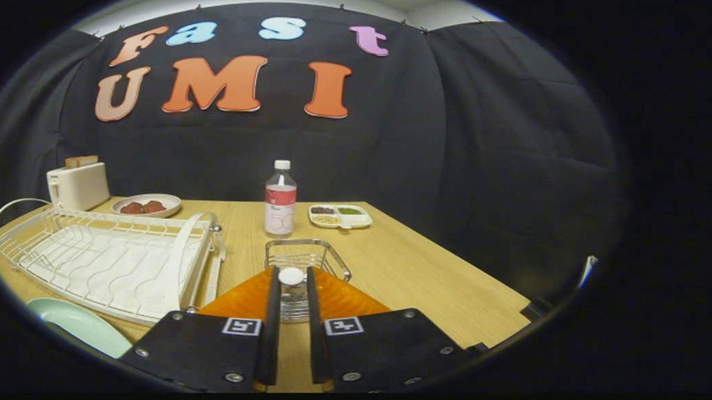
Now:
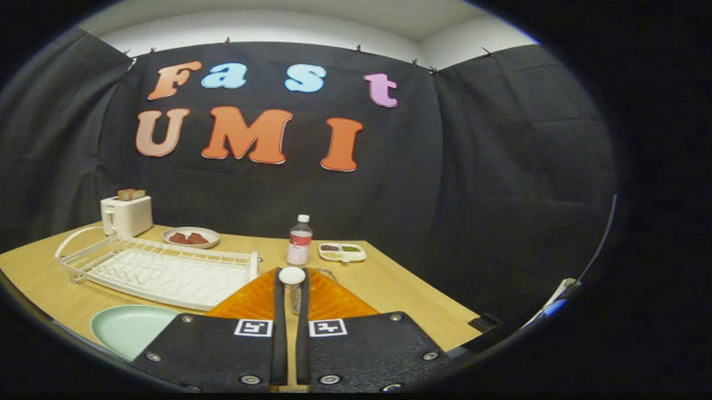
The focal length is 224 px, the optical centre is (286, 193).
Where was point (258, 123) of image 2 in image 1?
[226, 70]
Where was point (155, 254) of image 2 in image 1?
[100, 231]
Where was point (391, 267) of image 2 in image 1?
[403, 235]
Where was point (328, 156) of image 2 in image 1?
[312, 101]
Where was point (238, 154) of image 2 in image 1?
[204, 104]
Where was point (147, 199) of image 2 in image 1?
[99, 166]
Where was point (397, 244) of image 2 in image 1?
[401, 208]
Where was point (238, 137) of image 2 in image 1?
[204, 86]
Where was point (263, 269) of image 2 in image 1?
[232, 245]
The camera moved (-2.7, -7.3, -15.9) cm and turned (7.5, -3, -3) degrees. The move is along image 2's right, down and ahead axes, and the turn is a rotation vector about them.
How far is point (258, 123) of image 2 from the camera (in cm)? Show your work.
In image 1: (226, 70)
Lens distortion: too large to triangulate
Depth ≈ 83.2 cm
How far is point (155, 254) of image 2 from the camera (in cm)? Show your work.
In image 1: (100, 231)
Lens distortion: too large to triangulate
Depth ≈ 52.0 cm
